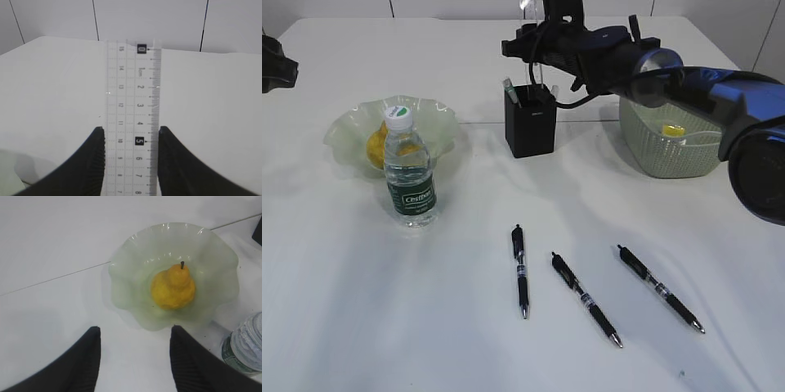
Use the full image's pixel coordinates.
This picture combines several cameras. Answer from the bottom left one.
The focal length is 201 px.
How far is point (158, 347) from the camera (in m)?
0.34
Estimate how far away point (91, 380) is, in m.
0.10
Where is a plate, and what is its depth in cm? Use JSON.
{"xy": [123, 277], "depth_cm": 38.0}
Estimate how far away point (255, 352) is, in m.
0.20
